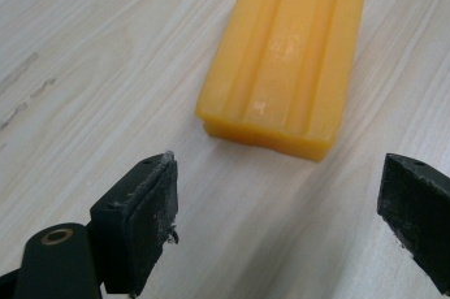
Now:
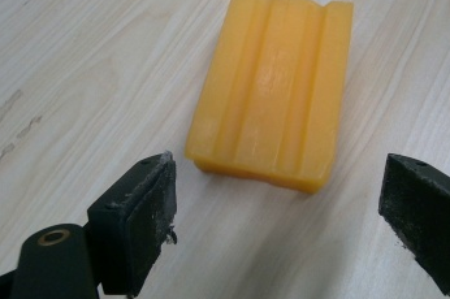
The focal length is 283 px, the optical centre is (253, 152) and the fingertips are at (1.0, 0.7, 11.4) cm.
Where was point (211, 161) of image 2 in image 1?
[221, 120]
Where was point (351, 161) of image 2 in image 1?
[357, 134]
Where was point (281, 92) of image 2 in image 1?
[292, 59]
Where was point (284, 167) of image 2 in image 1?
[292, 128]
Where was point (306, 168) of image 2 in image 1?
[313, 129]
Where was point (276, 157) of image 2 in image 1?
[285, 119]
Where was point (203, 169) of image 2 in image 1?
[211, 133]
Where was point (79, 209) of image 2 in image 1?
[87, 167]
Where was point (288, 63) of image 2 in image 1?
[300, 32]
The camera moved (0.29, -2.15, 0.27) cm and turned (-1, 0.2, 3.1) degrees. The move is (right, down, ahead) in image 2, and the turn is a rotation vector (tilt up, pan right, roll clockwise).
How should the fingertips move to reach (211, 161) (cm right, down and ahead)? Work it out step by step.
In image 1: (221, 120)
Lens distortion: small
Without the rotation = (221, 120) rotated by (1, -0.2, -3.1) degrees = (218, 117)
Shift in y = 117 - 161 = -44 px
Pixels from centre = 117 - 152 = -35 px
Depth = (focal length * move down - pixels from centre * move ahead) / shift = (283 * (-2.15) - (-35) * 0.27) / (-44) = (-608.45 - (-9.45)) / (-44) = -599 / (-44) = 13.6 cm
Right of the camera = (x - centre x) * depth / focal length = (211 - 253) * 13.6 / 283 = -2.0 cm
Down from the camera = (y - centre y) * depth / focal length = (161 - 152) * 13.6 / 283 = 0.4 cm
Offset = (right, down, depth) - fingertips = (-2.0, 0.4, 13.6) - (1.0, 0.7, 11.4) = (-3.0, -0.3, 2.2) cm
Would the fingertips close on that exact spot? no
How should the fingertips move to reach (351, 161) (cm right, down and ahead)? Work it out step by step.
In image 1: (357, 134)
Lens distortion: small
Without the rotation = (357, 134) rotated by (1, -0.2, -3.1) degrees = (355, 123)
Shift in y = 123 - 161 = -38 px
Pixels from centre = 123 - 152 = -29 px
Depth = (focal length * move down - pixels from centre * move ahead) / shift = (283 * (-2.15) - (-29) * 0.27) / (-38) = (-608.45 - (-7.83)) / (-38) = -600.62 / (-38) = 15.8 cm
Right of the camera = (x - centre x) * depth / focal length = (351 - 253) * 15.8 / 283 = 5.5 cm
Down from the camera = (y - centre y) * depth / focal length = (161 - 152) * 15.8 / 283 = 0.5 cm
Offset = (right, down, depth) - fingertips = (5.5, 0.5, 15.8) - (1.0, 0.7, 11.4) = (4.5, -0.2, 4.4) cm
Would the fingertips close on that exact spot? no
